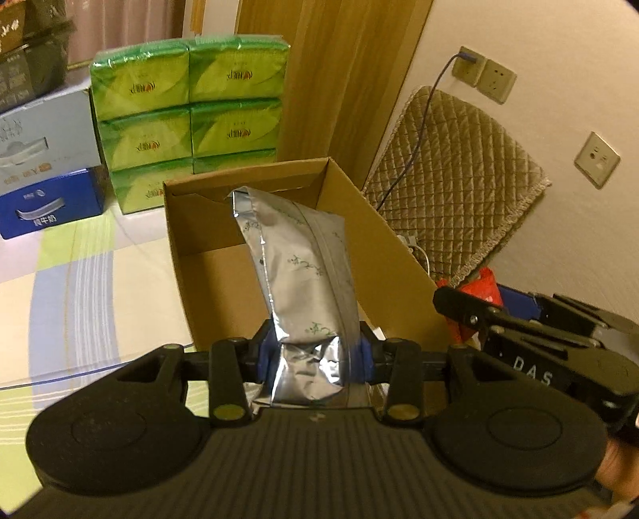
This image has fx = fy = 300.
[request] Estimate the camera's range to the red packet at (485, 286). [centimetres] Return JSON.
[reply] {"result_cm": 18.2}
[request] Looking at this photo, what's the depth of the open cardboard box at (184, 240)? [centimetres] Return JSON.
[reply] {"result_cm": 36.0}
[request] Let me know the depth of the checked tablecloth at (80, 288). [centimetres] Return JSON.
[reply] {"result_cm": 31.1}
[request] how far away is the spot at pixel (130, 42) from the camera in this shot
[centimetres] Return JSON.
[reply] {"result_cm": 82.5}
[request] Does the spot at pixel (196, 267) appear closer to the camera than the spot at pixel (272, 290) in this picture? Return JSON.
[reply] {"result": false}
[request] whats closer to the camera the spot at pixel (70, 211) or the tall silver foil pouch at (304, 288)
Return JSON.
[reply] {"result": "tall silver foil pouch at (304, 288)"}
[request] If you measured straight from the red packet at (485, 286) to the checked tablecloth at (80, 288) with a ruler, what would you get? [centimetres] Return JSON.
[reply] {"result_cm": 46.0}
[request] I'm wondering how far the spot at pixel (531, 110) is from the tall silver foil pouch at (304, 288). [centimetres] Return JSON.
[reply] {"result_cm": 68.6}
